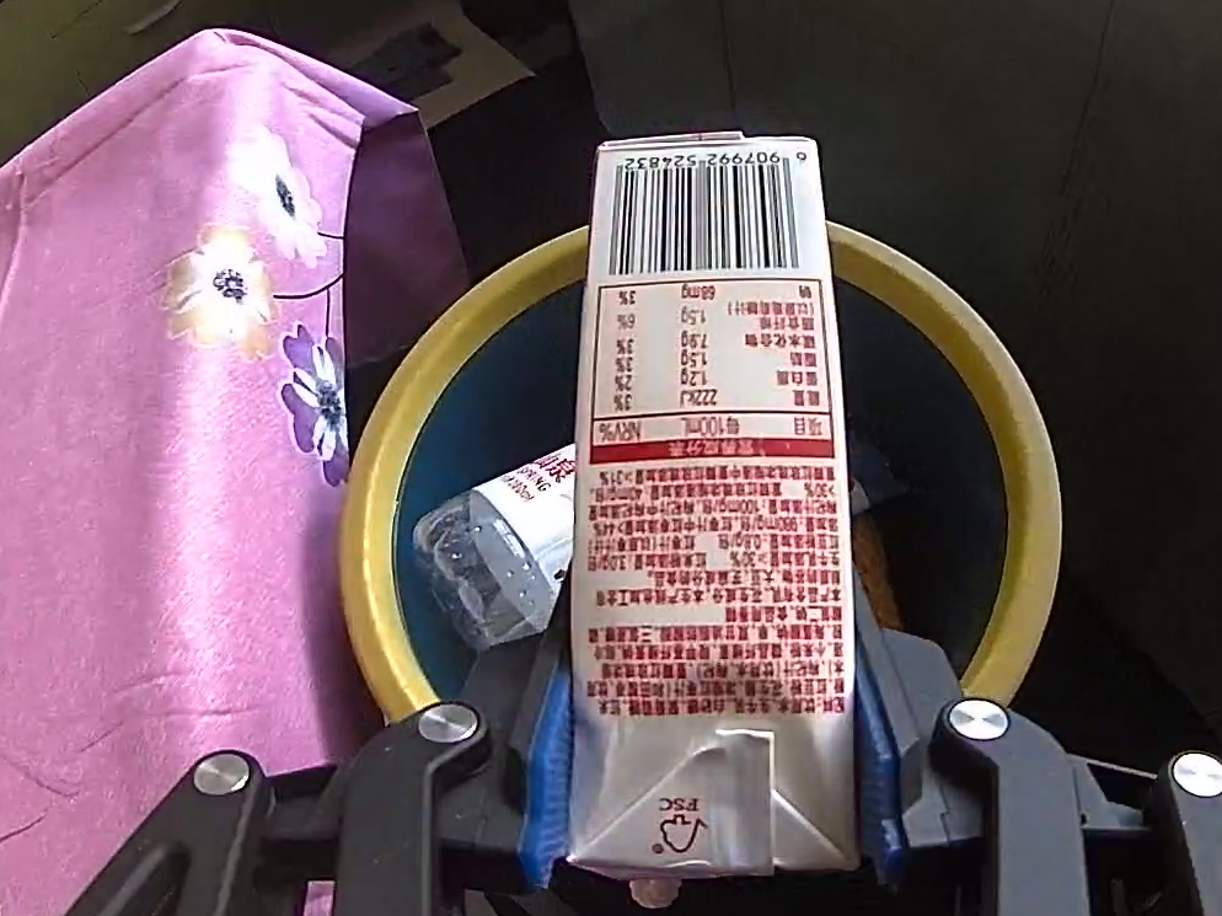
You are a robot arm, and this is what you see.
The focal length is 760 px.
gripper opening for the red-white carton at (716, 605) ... 0.036 m.
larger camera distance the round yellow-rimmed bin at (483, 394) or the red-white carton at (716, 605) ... The round yellow-rimmed bin.
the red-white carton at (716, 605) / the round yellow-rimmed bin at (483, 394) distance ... 0.220 m.
